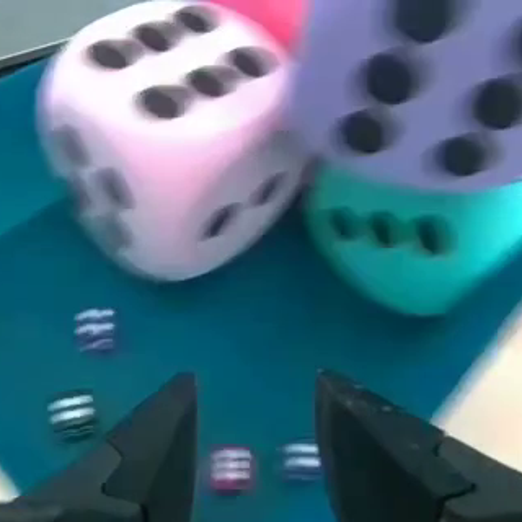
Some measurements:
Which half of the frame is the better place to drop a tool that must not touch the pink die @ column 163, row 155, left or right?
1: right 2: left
1
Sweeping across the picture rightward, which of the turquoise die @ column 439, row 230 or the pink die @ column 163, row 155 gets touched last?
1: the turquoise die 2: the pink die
1
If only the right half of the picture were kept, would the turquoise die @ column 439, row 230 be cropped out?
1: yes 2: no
2
